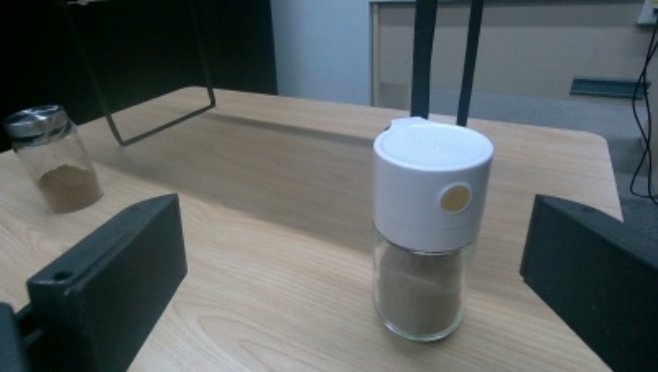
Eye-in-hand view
straight-line distance the metal-lid jar at (53, 158) to the white cap at (428, 239) - 48cm.
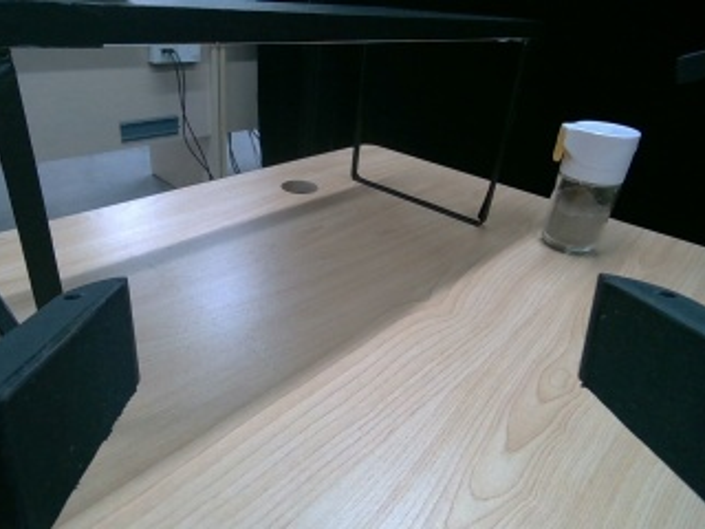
straight-line distance the shaker at (591, 186) to the surface at (505, 360) - 30cm.
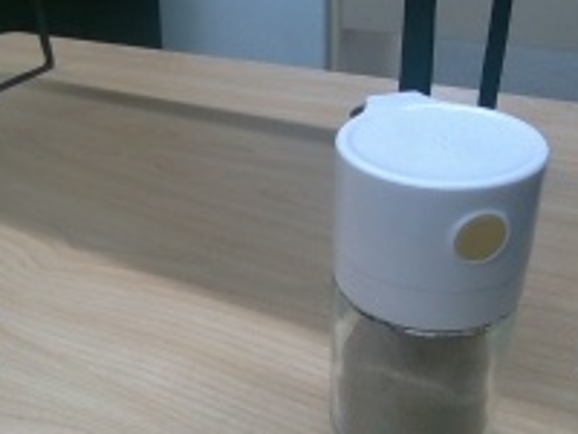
straight-line distance the surface at (117, 380) to the white flip cap at (426, 319) - 20cm.
